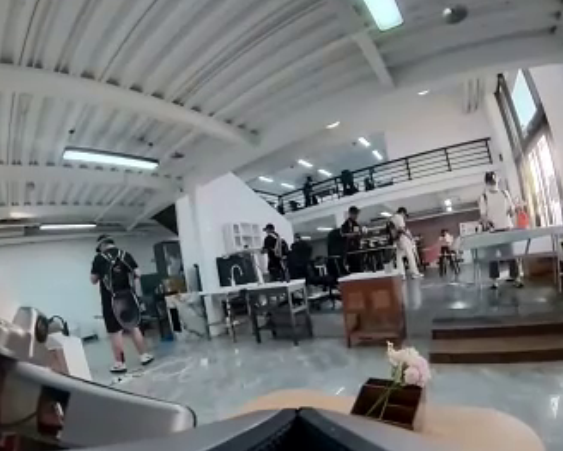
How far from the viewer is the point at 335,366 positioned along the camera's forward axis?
2.039m

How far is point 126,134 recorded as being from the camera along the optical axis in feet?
9.452

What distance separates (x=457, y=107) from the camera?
5.027 metres

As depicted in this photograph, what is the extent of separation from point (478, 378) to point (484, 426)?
4.119 feet

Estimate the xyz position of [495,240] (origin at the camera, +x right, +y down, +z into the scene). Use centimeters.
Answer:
(232.4, 6.8, 232.1)

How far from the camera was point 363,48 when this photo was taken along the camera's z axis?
1.926m

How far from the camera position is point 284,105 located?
297.9cm

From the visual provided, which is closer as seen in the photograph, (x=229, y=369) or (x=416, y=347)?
(x=416, y=347)

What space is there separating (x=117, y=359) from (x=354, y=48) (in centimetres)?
417.7

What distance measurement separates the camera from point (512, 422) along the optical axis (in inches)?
16.05

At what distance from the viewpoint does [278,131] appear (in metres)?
3.282

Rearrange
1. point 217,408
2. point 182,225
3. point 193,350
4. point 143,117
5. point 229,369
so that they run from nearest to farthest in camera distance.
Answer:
point 217,408, point 229,369, point 143,117, point 193,350, point 182,225

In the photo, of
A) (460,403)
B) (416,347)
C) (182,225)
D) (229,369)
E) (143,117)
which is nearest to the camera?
(460,403)

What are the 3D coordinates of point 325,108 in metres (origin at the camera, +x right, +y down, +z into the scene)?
(0.475, -1.334, 2.880)

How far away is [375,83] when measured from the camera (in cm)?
249.7

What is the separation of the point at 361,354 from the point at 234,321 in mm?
2190

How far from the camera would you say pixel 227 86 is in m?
2.535

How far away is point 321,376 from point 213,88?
2.890 metres

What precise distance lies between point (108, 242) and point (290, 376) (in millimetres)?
2591

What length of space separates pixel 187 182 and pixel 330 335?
129.48 inches

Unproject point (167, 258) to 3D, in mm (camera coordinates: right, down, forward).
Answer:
(-2216, 573, 4801)
